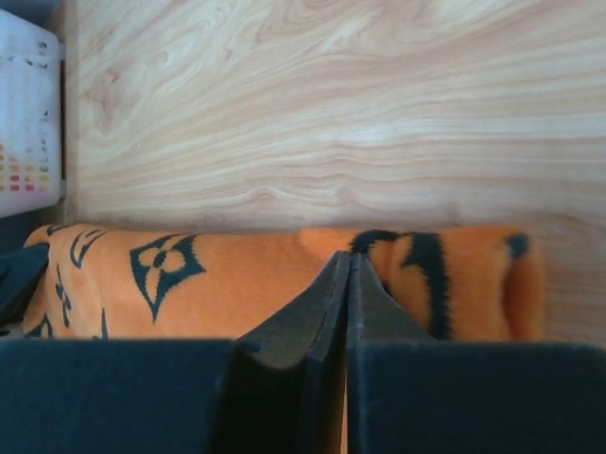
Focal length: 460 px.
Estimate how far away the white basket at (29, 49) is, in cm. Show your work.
Real span ≈ 20.2 cm
Edge pixels: (31, 23), (31, 210)
Span in the image = 210 − 23 = 187 px
Distance = focal length × real span ÷ span in the image = 460 × 20.2 ÷ 187 = 49.7 cm
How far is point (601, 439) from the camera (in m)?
0.030
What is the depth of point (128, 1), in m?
0.364
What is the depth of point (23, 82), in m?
0.477
